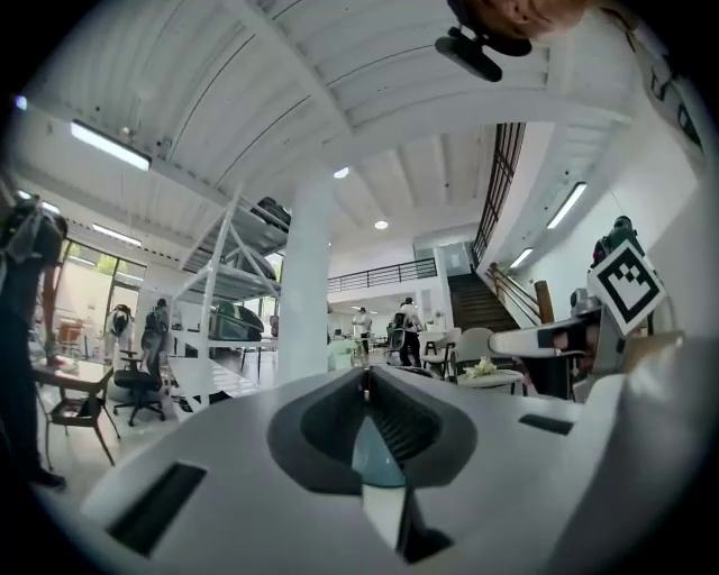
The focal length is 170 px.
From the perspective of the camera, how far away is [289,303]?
1010mm

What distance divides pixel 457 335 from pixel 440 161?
222.99 inches

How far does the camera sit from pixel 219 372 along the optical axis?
1344 millimetres

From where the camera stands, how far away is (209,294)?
27.11 inches

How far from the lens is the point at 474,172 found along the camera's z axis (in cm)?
492.4

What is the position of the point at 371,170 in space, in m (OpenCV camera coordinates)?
(0.207, -3.832, 5.058)

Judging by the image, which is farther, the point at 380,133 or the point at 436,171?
the point at 436,171

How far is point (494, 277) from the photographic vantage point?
3885 mm

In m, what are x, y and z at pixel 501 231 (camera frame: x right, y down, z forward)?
(2.865, -1.107, 2.926)

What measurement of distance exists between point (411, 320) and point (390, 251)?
4584 mm

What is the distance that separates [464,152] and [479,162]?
0.77m

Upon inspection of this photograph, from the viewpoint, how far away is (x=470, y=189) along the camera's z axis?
5.75 m

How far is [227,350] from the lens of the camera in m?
4.18

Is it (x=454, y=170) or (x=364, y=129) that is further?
(x=454, y=170)

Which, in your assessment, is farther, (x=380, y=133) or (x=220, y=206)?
(x=220, y=206)

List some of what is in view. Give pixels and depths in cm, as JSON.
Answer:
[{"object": "pillar", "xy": [305, 281], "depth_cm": 103.3}]

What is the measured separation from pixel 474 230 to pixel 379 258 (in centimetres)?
427.8

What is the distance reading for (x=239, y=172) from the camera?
1580mm
